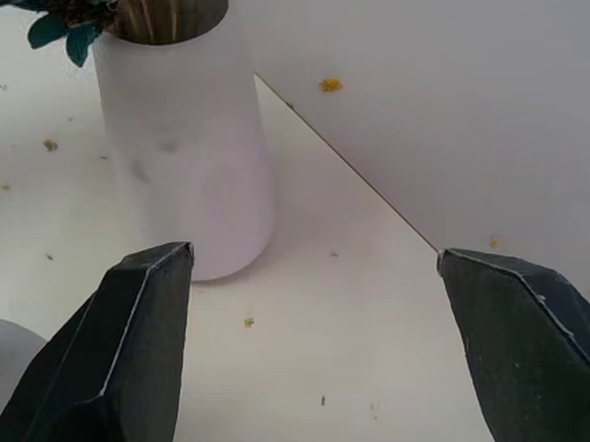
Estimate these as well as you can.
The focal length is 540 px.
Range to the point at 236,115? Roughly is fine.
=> It's about 22 centimeters away.
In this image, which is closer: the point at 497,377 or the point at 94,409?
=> Closer: the point at 94,409
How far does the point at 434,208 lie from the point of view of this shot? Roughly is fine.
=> The point at 434,208 sits about 34 centimeters away.
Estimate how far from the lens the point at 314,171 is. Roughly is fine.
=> 35 centimeters, roughly.
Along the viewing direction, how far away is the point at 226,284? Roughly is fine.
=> 30 centimeters from the camera.
